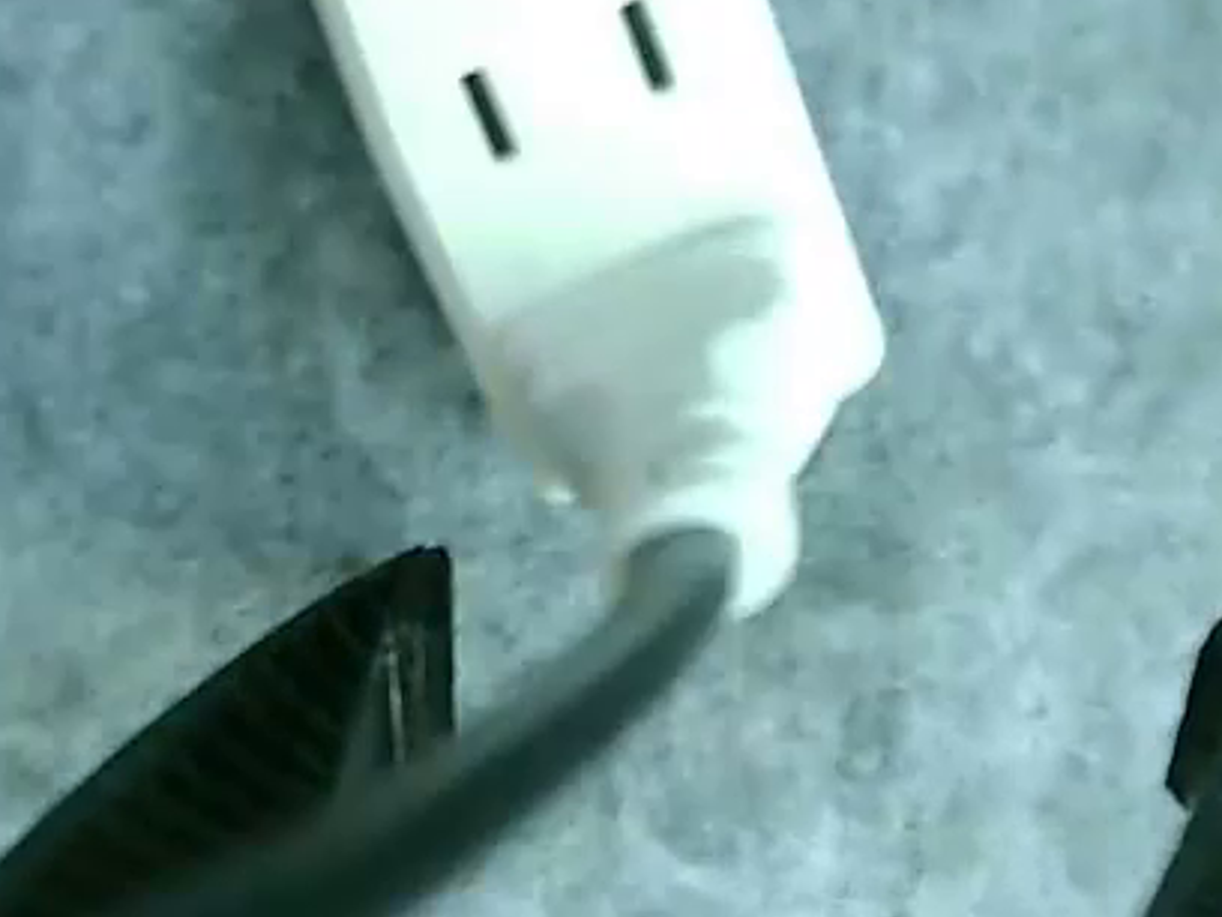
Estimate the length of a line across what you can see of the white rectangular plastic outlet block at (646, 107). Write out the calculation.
Real size ≈ 3.3 cm
Edges: (398, 207), (785, 52)
Size in pixels = √((785 − 398)² + (207 − 52)²) = 417 px
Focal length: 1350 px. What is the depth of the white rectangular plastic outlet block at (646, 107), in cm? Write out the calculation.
Depth = focal length × real size ÷ size in pixels = 1350 × 3.3 ÷ 417 = 10.7 cm
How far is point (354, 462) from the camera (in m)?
0.12
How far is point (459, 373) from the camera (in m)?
0.12
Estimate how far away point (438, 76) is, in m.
0.10
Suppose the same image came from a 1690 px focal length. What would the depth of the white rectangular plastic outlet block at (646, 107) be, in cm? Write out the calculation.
Depth = focal length × real size ÷ size in pixels = 1690 × 3.3 ÷ 417 = 13.4 cm
